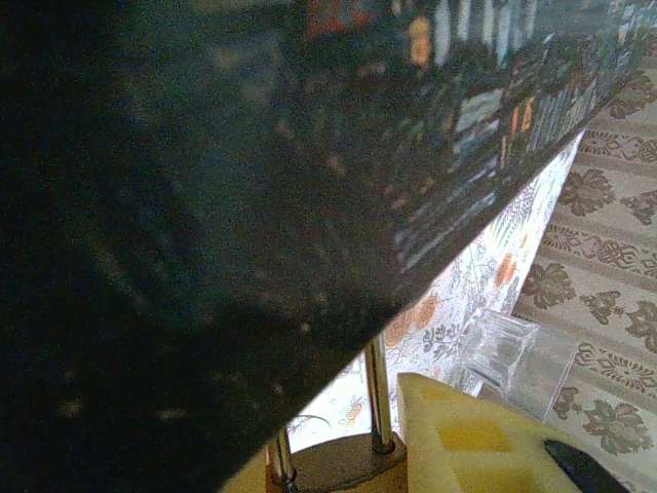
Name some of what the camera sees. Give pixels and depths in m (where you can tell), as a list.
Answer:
- padlock [339, 463]: 0.076 m
- dark tin [225, 185]

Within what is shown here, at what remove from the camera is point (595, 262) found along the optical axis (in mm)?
538

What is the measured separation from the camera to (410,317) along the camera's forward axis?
0.273m

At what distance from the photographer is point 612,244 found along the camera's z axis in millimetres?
530

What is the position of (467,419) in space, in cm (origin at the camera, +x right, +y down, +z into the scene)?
(2.4, 3.1, 7.1)

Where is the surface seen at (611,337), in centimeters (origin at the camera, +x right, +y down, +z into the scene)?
(36.4, 11.8, 51.6)

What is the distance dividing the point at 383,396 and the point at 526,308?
571 mm

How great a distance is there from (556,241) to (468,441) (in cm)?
58.3

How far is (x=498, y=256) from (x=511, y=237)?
32 millimetres

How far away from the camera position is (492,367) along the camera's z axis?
36.6 cm

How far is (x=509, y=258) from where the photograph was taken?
43.1 centimetres

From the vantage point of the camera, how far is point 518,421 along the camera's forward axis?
67mm

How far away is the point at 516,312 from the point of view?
23.11 inches

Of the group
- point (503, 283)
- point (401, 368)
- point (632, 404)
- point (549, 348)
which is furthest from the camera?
point (632, 404)

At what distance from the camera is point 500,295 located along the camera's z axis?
45.9 centimetres

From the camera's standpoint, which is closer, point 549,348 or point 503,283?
point 549,348

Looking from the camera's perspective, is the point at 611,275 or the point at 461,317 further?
the point at 611,275

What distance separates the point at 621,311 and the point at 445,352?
311 millimetres
